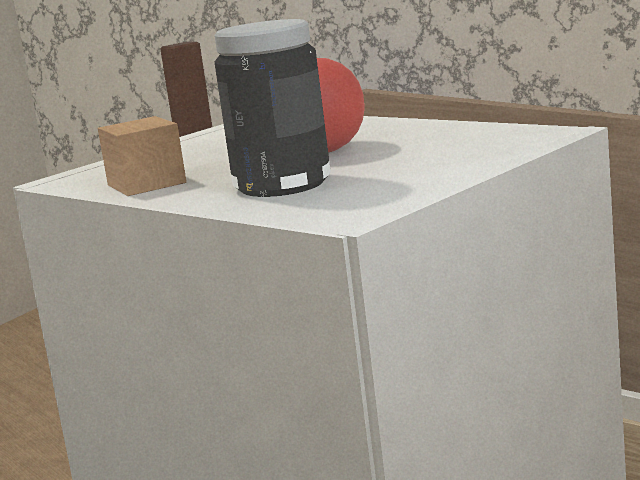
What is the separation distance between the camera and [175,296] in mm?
814

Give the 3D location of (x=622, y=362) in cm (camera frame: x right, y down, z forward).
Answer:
(36.8, 14.9, 141.6)

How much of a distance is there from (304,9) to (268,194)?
345.7cm

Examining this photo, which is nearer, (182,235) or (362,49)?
(182,235)

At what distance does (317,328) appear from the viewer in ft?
2.365

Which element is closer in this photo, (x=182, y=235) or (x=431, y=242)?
(x=431, y=242)

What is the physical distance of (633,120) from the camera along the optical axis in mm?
1303

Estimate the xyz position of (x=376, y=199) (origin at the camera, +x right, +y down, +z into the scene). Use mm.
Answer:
(37, -26, 757)

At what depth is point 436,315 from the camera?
29.30 inches

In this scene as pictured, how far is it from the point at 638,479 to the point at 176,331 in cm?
62.6

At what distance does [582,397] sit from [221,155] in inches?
13.56

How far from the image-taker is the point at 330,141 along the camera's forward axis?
2.891ft

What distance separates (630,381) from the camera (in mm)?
1413

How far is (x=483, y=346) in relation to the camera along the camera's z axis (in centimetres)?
78.6

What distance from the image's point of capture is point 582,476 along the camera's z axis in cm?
90.4

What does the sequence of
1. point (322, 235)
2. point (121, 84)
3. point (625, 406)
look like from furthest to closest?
point (121, 84)
point (625, 406)
point (322, 235)

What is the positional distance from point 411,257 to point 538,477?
238mm
